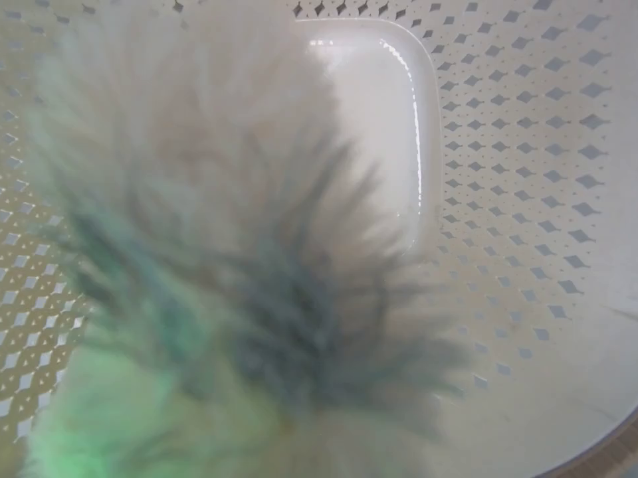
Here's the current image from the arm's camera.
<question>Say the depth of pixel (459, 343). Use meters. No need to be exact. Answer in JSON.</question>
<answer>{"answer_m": 0.19}</answer>
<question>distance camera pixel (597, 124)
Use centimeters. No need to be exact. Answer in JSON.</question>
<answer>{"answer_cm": 14}</answer>
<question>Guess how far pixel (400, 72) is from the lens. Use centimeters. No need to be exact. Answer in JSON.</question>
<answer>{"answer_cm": 21}</answer>
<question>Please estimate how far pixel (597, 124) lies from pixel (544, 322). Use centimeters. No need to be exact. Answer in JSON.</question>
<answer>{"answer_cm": 9}</answer>
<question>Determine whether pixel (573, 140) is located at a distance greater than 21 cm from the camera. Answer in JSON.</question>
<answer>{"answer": false}</answer>
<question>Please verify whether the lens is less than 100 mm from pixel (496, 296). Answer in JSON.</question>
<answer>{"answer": false}</answer>
